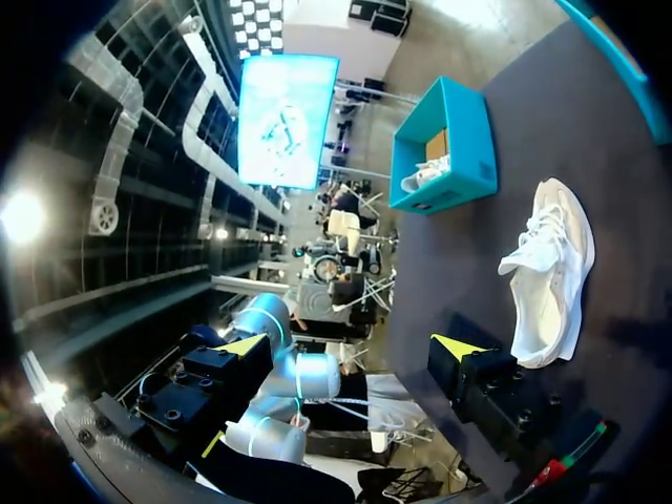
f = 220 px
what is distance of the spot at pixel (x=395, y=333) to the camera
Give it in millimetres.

Roughly 899 millimetres.

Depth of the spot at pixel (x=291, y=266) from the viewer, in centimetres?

I'd estimate 621 centimetres.

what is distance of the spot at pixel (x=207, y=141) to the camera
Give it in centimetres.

Estimated at 368 centimetres.

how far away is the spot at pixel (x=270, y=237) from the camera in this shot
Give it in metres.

The spot at pixel (x=270, y=237) sits about 6.48 metres away.

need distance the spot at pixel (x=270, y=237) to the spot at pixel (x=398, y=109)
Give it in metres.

Around 5.05 metres, point to point.

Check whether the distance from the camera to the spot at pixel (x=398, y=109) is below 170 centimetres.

no

